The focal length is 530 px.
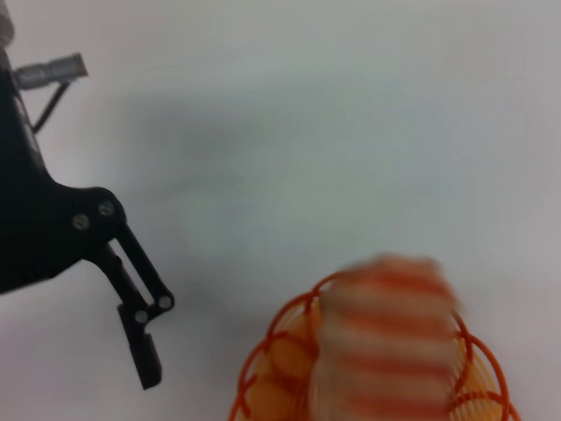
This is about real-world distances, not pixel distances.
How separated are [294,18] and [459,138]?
15.9 centimetres

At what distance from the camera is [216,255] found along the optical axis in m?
0.328

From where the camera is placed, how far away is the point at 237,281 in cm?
32.1

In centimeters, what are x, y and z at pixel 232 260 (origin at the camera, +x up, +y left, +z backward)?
(-3.0, 3.3, -32.7)

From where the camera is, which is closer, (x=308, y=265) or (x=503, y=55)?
(x=308, y=265)

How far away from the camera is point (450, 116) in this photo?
1.222 feet

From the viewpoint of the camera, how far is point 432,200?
0.343 m

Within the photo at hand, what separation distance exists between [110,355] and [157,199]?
10.1 cm

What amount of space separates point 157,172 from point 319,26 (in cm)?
17.1

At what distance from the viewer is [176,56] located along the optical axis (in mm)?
401

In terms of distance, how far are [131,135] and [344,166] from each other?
14.9 cm

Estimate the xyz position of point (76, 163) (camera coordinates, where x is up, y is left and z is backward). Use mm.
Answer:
(32, 141, -360)

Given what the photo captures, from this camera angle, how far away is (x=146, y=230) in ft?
1.105

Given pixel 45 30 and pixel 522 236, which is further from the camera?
pixel 45 30

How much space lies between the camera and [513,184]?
0.347m

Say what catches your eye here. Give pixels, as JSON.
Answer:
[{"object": "basket", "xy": [275, 368]}, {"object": "bread", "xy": [386, 341]}]

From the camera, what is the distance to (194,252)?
1.082 feet
